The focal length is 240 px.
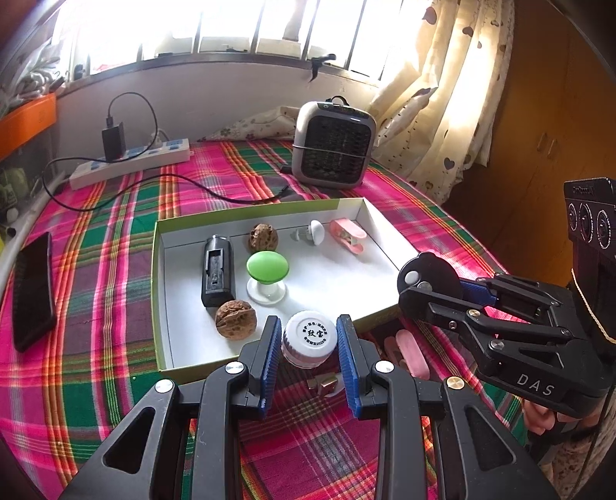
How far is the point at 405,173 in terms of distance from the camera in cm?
73.0

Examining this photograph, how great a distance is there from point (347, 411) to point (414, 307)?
0.281ft

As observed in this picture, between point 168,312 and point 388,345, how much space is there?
0.586 ft

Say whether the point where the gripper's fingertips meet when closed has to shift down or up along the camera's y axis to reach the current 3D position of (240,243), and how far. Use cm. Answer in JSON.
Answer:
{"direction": "up", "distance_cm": 5.3}

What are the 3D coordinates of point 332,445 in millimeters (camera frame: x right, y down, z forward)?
(16, 120, 121)

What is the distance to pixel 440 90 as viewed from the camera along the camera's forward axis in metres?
0.522

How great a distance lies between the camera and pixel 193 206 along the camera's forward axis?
0.863ft

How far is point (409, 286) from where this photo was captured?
5.65 inches

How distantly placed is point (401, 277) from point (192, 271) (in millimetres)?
174

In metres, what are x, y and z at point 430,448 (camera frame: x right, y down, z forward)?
(0.092, 0.140, 0.118)

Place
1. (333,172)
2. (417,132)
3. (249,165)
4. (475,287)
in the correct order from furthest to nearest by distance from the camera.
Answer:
(417,132) > (249,165) > (333,172) > (475,287)

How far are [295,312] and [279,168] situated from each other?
28.9cm

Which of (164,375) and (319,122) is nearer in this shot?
(164,375)

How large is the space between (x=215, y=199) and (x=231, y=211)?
0.294 ft

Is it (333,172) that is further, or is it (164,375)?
(333,172)

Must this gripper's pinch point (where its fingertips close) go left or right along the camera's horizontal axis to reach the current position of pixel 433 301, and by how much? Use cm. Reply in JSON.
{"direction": "right", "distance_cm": 7.2}

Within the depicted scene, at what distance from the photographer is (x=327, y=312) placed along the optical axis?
19.7 centimetres

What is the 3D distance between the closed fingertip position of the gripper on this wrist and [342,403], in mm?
71

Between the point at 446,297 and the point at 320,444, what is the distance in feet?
0.396

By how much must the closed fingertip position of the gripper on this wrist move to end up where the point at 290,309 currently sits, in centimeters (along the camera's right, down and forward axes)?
(-1.4, 0.4, 6.3)

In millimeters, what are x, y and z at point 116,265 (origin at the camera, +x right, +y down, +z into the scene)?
(-193, 4, 182)

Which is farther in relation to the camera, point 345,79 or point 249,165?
point 345,79

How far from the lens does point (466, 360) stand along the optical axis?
0.182m

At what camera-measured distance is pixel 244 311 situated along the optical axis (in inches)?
6.10

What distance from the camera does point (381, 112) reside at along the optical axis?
0.513m

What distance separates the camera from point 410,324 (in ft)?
0.675

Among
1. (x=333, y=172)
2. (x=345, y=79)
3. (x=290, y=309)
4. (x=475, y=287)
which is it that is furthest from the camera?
(x=345, y=79)
